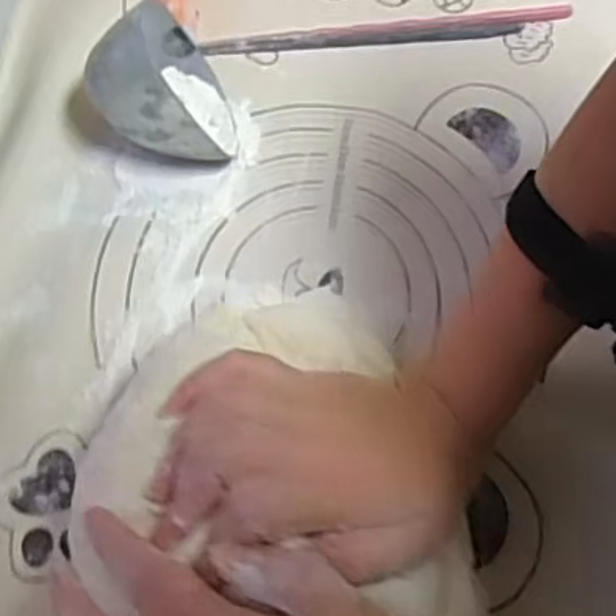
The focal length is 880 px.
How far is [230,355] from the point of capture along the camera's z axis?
1.232ft

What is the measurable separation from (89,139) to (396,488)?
0.28m

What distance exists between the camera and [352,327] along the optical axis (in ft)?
1.40

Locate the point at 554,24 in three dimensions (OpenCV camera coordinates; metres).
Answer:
(0.156, -0.180, 0.541)

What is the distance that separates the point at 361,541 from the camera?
1.111ft

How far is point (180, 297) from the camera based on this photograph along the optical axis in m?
0.47

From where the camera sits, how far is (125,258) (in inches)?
18.63

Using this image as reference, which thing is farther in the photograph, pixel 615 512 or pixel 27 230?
pixel 27 230

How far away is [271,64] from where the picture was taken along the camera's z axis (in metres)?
0.53

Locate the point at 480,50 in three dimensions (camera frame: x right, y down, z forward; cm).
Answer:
(10.7, -16.0, 53.5)

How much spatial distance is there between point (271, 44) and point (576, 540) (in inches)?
13.00

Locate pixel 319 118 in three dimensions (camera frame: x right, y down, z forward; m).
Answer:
(0.007, -0.112, 0.511)

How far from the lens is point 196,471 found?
33.0cm

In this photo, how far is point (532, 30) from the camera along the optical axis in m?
0.54

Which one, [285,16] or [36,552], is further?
[285,16]

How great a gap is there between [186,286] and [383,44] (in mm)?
199

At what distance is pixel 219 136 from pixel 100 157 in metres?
0.07

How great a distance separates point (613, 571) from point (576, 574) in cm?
1.8

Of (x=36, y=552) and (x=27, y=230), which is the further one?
(x=27, y=230)

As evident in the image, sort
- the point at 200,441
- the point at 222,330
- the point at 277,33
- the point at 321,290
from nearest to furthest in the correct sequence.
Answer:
1. the point at 200,441
2. the point at 222,330
3. the point at 321,290
4. the point at 277,33

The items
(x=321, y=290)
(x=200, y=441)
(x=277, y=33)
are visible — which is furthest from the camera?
(x=277, y=33)

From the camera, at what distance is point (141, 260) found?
473 mm

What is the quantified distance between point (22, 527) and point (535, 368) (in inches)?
9.70
